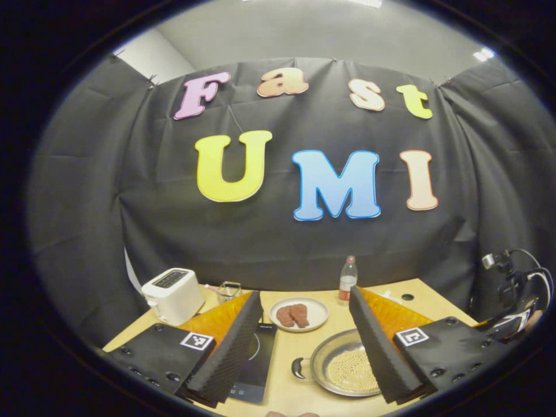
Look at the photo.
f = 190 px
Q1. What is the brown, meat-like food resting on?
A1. A light-coloured plate

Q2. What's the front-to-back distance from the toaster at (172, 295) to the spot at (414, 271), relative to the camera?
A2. 0.215m

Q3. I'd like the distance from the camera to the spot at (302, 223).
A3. 0.732m

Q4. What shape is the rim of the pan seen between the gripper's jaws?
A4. Round

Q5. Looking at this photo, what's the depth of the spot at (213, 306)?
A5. 0.649m

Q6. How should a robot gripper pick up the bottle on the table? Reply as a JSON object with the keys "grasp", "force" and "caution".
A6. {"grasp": "close the jaws around the sides of the body", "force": "gentle but firm", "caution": "keep it upright and avoid squeezing too hard"}

